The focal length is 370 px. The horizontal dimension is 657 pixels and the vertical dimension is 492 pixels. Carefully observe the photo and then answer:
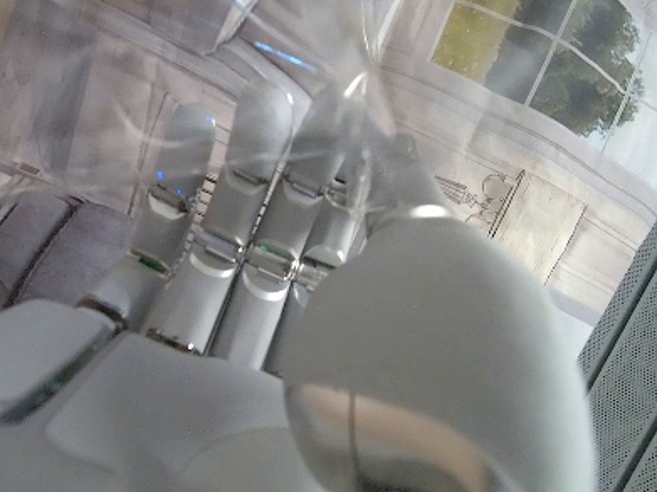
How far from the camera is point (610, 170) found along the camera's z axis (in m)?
0.553

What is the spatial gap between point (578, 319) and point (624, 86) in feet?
0.954

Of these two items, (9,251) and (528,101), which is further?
(528,101)

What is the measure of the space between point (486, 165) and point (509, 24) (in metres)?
0.154

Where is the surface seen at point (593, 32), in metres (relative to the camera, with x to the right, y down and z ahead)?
(0.316, -0.237, 0.517)

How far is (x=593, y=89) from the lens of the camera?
528 mm

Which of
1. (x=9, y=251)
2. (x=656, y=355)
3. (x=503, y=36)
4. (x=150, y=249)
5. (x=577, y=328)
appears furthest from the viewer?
(x=656, y=355)

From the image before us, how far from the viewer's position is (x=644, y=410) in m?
1.125

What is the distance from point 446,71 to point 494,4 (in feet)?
0.290

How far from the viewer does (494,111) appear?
0.505 metres

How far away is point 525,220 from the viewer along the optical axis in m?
0.526

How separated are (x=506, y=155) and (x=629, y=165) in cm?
18.0

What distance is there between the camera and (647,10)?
54.5cm

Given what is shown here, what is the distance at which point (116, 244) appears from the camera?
0.441 meters

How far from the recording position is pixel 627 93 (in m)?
0.548

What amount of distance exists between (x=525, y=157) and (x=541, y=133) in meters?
0.031

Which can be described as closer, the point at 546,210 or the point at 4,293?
the point at 4,293

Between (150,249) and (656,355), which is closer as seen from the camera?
(150,249)

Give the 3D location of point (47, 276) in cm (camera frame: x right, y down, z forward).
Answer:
(-34.3, 3.4, 41.4)

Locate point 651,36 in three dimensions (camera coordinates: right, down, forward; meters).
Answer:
(0.402, -0.244, 0.551)

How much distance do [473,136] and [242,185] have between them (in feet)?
1.498

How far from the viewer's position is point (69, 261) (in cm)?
42.2

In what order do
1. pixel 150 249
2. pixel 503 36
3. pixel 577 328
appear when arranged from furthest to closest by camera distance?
pixel 577 328 > pixel 503 36 > pixel 150 249
